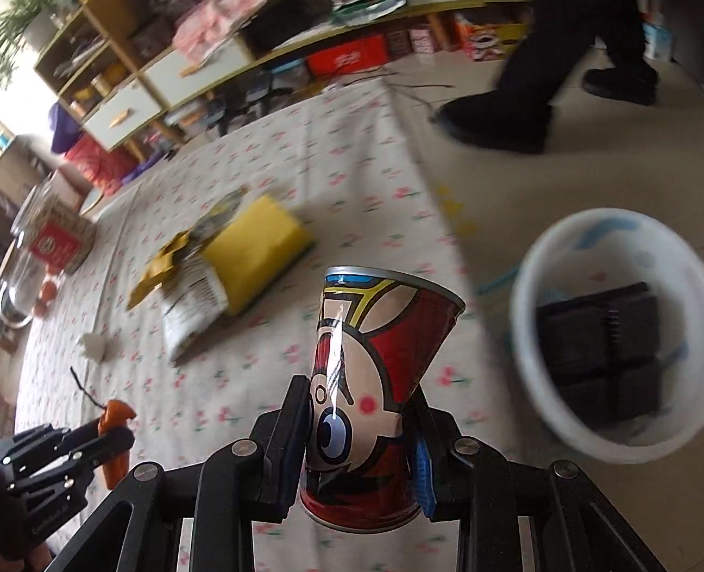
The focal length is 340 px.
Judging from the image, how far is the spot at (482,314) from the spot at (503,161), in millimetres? It comes to 588mm.
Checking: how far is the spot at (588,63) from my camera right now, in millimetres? Looks like 742mm.
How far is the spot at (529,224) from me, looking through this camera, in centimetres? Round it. Close to 56cm.
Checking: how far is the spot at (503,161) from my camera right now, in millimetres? Approximately 649mm.
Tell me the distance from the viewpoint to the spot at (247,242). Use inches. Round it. The depth is 10in.
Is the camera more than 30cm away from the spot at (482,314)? No
